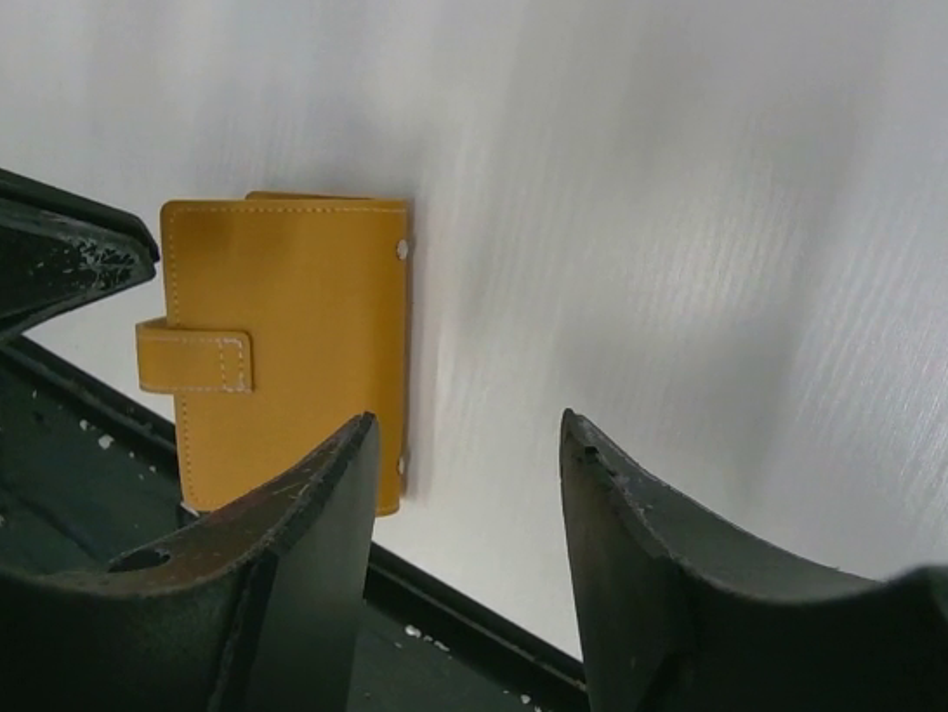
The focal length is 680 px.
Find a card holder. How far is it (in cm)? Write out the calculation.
Pixel: (280, 337)
Opposite edges: (137, 348), (404, 356)
Size in pixels = sqrt((404 - 137)^2 + (356 - 348)^2) = 267 px
Physical size ≈ 8.7 cm
Distance from the camera = focal length * physical size / size in pixels = 680 * 8.7 / 267 = 22.2 cm
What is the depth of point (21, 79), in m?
0.330
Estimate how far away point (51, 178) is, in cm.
32.6
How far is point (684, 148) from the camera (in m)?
0.180
